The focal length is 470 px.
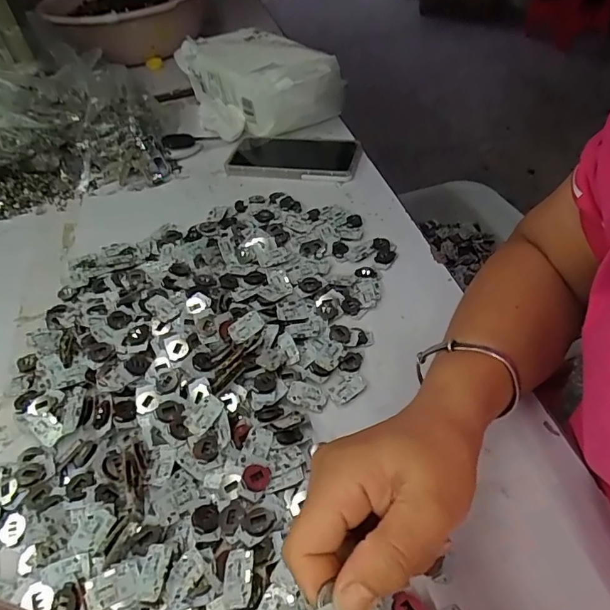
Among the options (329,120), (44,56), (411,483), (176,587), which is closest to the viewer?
(411,483)

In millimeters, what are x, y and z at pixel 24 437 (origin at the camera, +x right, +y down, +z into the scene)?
(-220, 104, 377)

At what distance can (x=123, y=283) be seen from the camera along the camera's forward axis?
462 millimetres

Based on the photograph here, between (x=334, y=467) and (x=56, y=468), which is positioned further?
(x=56, y=468)

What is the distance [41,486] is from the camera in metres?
0.337

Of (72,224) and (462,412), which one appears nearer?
(462,412)

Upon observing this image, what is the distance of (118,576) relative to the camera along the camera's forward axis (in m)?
0.285

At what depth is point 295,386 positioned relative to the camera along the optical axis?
370mm

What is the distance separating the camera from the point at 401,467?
216 mm

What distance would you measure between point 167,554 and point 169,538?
0.063 feet

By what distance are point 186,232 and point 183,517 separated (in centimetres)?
30.7

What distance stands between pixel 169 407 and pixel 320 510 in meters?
0.187

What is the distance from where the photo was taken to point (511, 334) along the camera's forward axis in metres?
0.332

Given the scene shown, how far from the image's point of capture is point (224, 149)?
0.663 metres

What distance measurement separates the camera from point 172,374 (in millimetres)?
381

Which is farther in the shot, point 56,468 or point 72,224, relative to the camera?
point 72,224

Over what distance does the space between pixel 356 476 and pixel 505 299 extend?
0.200 meters

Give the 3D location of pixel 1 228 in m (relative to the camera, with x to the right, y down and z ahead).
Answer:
(-0.370, -0.093, 0.586)

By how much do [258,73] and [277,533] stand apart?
54.3 centimetres

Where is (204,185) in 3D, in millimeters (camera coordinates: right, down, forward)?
(-125, -149, 589)

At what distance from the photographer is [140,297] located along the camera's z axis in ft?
1.443

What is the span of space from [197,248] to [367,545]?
355mm

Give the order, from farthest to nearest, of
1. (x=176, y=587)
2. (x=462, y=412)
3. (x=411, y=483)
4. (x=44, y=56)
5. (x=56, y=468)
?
(x=44, y=56)
(x=56, y=468)
(x=176, y=587)
(x=462, y=412)
(x=411, y=483)
